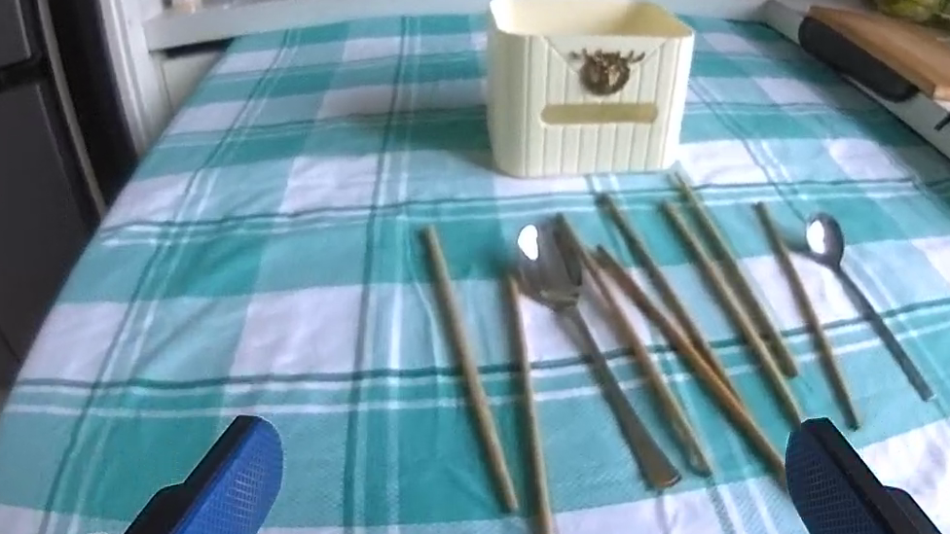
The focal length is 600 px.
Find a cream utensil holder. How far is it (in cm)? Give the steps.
Location: (587, 79)
Opposite edges: (488, 87), (686, 87)
Size in the image = 686 - 488 = 198 px
True size ~ 16.2 cm
Depth = focal length * true size / size in the image = 600 * 16.2 / 198 = 49.1 cm
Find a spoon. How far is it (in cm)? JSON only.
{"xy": [549, 267], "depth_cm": 38.6}
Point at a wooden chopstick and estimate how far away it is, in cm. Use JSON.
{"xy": [430, 236], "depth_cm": 42.6}
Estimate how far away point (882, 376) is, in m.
0.33
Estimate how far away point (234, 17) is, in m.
0.79
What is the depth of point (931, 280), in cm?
40.8
